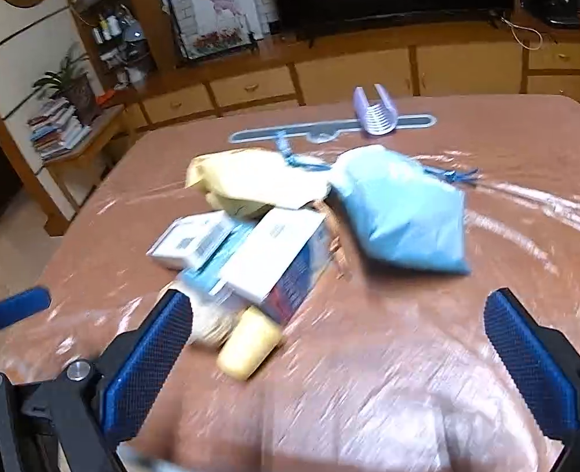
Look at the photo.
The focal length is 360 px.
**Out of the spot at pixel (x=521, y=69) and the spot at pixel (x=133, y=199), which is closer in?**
the spot at pixel (x=133, y=199)

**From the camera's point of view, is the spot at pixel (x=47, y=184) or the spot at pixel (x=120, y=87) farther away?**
the spot at pixel (x=120, y=87)

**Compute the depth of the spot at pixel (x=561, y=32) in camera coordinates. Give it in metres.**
~1.16 metres

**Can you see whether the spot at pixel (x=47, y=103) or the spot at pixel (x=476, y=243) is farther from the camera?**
the spot at pixel (x=47, y=103)

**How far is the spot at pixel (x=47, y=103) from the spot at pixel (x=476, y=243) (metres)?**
~2.11 metres

